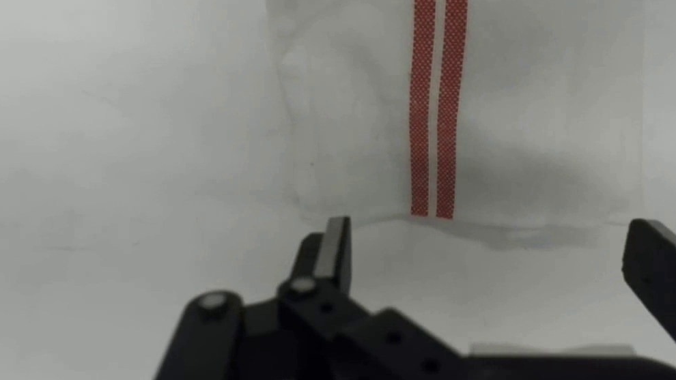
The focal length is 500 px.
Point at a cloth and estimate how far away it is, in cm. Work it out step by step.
Location: (542, 82)
Opposite edges: (280, 91), (642, 91)
Size in pixels = 642 − 280 = 362 px
Actual size ≈ 20.2 cm
Depth = focal length × actual size ÷ size in pixels = 500 × 20.2 ÷ 362 = 27.9 cm
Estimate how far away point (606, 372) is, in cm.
9.3
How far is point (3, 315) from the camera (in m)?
0.263
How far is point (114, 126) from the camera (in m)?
0.248
